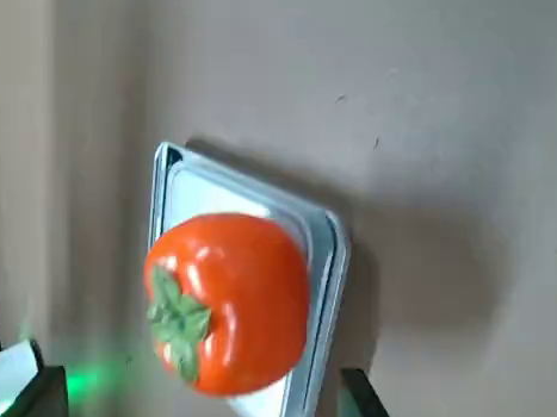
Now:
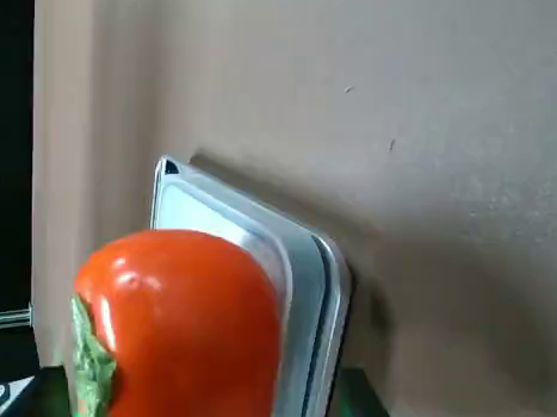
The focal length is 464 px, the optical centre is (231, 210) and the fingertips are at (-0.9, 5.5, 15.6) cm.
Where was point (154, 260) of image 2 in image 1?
[219, 236]
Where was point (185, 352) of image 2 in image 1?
[251, 300]
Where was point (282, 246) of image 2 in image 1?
[303, 220]
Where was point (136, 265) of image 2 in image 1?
[208, 241]
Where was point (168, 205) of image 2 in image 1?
[182, 188]
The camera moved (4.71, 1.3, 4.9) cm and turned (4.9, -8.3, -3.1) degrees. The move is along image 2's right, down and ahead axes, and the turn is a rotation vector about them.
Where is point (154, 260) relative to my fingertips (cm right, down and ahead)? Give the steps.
Match in image 1: (219, 236)
Lens distortion: small
Corrected for the turn = (219, 236) rotated by (-4.9, 8.3, 3.1) degrees = (284, 278)
Disparity in x = 284 - 154 = 130 px
Pixels from centre = 284 - 231 = 53 px
Depth = (focal length * move right - pixels from centre * move ahead) / disparity = (464 * 4.71 - 53 * 4.9) / 130 = (2185.44 - 259.7) / 130 = 1925.74 / 130 = 14.8 cm
Right of the camera = (x - centre x) * depth / focal length = (154 - 231) * 14.8 / 464 = -2.5 cm
Down from the camera = (y - centre y) * depth / focal length = (260 - 210) * 14.8 / 464 = 1.6 cm
Offset = (right, down, depth) - fingertips = (-2.5, 1.6, 14.8) - (-0.9, 5.5, 15.6) = (-1.6, -3.9, -0.8) cm
Would closing now pinch that exact spot? no
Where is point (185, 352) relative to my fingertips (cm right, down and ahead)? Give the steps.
Match in image 1: (251, 300)
Lens distortion: small
Corrected for the turn = (251, 300) rotated by (-4.9, 8.3, 3.1) degrees = (314, 347)
Disparity in x = 314 - 185 = 129 px
Pixels from centre = 314 - 231 = 83 px
Depth = (focal length * move right - pixels from centre * move ahead) / disparity = (464 * 4.71 - 83 * 4.9) / 129 = (2185.44 - 406.7) / 129 = 1778.74 / 129 = 13.8 cm
Right of the camera = (x - centre x) * depth / focal length = (185 - 231) * 13.8 / 464 = -1.4 cm
Down from the camera = (y - centre y) * depth / focal length = (352 - 210) * 13.8 / 464 = 4.2 cm
Offset = (right, down, depth) - fingertips = (-1.4, 4.2, 13.8) - (-0.9, 5.5, 15.6) = (-0.5, -1.3, -1.8) cm
Would closing now pinch that exact spot? maybe
